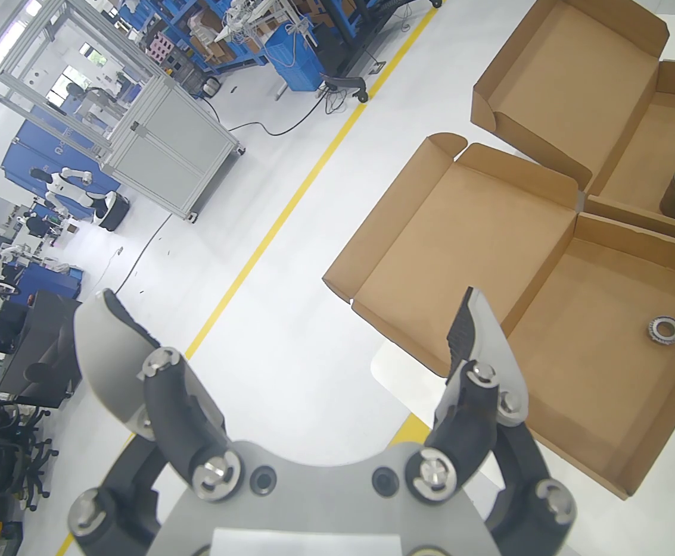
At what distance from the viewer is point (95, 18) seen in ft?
5.69

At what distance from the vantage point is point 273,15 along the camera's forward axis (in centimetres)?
215.8

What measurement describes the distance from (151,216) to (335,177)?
3.06 m

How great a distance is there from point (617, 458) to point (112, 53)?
327.4 cm

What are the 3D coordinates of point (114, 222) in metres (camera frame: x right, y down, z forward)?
(-3.493, -0.866, 4.228)

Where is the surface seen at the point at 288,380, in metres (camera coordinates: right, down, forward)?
(-0.266, 0.559, 1.536)

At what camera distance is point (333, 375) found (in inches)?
55.55

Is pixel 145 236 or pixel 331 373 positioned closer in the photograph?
pixel 331 373

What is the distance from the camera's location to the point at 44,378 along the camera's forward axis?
2484 mm

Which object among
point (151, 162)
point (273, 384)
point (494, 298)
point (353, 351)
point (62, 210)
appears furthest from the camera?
point (62, 210)

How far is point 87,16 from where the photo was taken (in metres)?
1.69

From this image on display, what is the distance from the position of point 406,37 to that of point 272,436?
112.01 inches

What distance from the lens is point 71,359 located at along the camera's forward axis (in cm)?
260.9

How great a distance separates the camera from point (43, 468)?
8.246ft

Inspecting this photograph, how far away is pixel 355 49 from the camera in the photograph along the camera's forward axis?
81.23 inches

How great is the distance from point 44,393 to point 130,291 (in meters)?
1.29

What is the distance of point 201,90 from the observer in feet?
14.64

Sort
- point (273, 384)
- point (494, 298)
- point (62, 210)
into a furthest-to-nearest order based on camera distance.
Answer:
point (62, 210)
point (273, 384)
point (494, 298)

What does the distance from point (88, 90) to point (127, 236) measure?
2.40 meters

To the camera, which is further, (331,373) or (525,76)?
(331,373)

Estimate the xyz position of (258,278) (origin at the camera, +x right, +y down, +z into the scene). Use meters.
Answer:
(-0.568, 0.002, 2.025)

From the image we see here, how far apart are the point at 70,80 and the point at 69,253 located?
4.48 metres

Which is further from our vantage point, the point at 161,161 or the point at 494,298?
the point at 161,161
